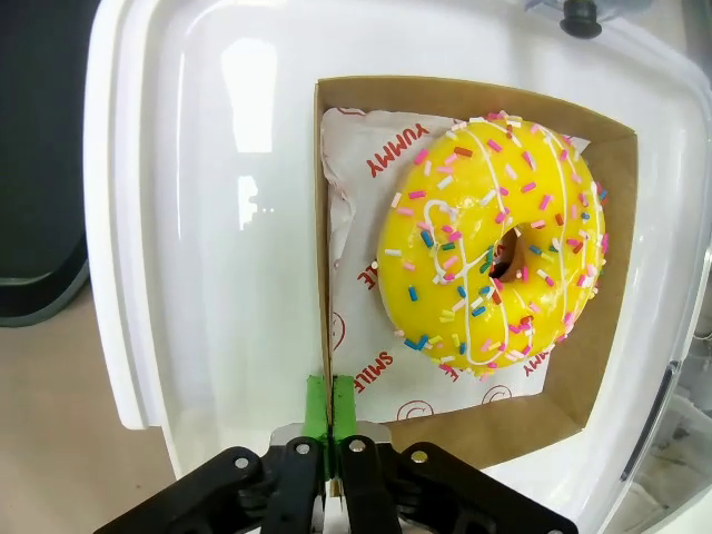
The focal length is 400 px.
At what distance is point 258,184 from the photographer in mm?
128

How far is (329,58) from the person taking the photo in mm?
121

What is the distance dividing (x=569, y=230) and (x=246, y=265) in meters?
0.111

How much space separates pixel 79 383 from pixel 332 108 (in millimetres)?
150

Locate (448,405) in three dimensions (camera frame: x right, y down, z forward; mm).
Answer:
(42, 59, 173)

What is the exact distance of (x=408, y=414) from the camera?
168 mm

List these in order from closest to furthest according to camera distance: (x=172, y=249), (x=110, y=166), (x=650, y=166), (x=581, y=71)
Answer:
(x=110, y=166), (x=172, y=249), (x=581, y=71), (x=650, y=166)

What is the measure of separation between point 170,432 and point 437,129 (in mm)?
147

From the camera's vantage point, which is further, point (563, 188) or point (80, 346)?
point (80, 346)

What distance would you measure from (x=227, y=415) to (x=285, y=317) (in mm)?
49

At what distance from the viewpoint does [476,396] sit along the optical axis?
0.578ft

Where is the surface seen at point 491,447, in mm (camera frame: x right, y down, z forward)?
(59, 75, 157)

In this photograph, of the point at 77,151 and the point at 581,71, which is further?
the point at 581,71

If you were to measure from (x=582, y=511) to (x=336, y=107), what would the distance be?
0.317m

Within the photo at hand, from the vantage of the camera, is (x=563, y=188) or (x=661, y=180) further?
(x=661, y=180)

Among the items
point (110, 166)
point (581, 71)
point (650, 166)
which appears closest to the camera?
point (110, 166)

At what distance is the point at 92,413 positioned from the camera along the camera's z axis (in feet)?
0.470

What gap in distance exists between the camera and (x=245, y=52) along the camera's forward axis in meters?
0.114

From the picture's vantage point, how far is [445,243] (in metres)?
0.112

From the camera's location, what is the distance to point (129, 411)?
0.119 metres

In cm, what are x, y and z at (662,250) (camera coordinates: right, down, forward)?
(17.9, -1.4, 18.6)

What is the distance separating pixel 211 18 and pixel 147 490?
20.4 cm

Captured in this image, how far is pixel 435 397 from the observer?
170 millimetres
